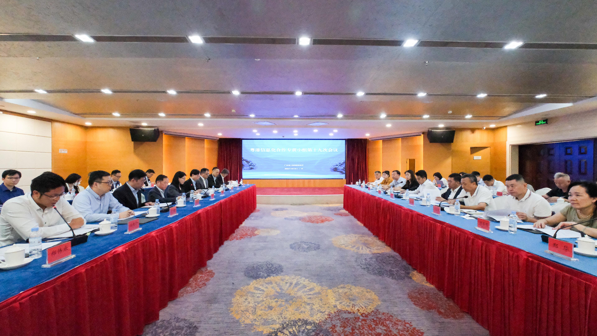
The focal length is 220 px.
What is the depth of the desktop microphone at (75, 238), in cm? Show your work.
Opposite edges: (54, 205), (73, 246)
True span across the line of sight ≈ 30.5 cm
Apparent span = √((73 - 54)² + (246 - 205)²) = 45 px
Depth = focal length × true span / apparent span = 220 × 30.5 / 45 = 149.1 cm
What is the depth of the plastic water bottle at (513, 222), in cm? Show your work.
Opposite edges: (513, 211), (512, 233)
True span across the line of sight ≈ 17.8 cm
Apparent span = √((513 - 512)² + (233 - 211)²) = 22 px
Depth = focal length × true span / apparent span = 220 × 17.8 / 22 = 178.0 cm
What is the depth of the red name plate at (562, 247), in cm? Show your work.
Opposite edges: (548, 244), (573, 250)
True span across the line of sight ≈ 14.9 cm
Apparent span = √((573 - 548)² + (250 - 244)²) = 26 px
Depth = focal length × true span / apparent span = 220 × 14.9 / 26 = 126.1 cm
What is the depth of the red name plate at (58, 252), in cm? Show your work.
Opposite edges: (46, 263), (70, 241)
True span across the line of sight ≈ 18.1 cm
Apparent span = √((70 - 46)² + (263 - 241)²) = 33 px
Depth = focal length × true span / apparent span = 220 × 18.1 / 33 = 120.7 cm
